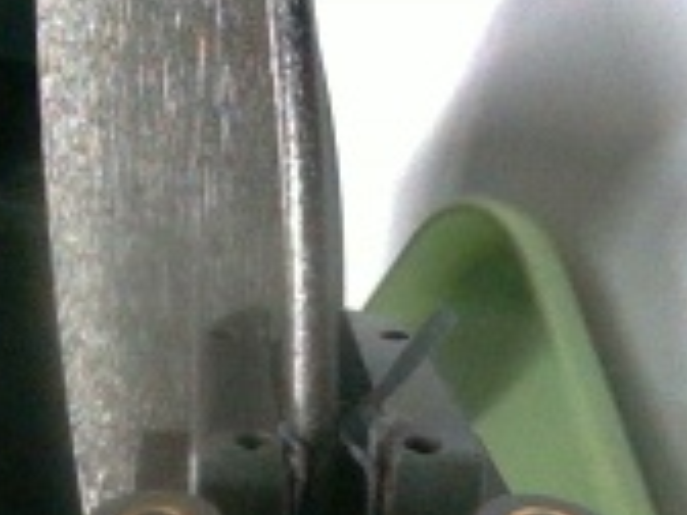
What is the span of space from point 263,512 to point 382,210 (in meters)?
0.191

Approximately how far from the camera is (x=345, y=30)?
302 mm

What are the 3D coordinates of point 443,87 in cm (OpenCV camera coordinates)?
(2.4, -4.3, 23.8)

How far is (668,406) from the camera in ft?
0.497

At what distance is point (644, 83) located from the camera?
0.551ft

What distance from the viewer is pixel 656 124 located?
0.164 metres

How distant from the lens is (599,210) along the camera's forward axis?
6.83 inches

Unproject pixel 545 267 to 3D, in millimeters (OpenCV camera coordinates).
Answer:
(37, 2, 176)

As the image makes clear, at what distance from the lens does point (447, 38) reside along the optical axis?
238mm

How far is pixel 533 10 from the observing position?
203 millimetres

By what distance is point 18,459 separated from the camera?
1.468 meters

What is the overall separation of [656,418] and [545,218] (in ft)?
0.166

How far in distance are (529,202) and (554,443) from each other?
0.051 metres

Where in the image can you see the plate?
[186, 165]
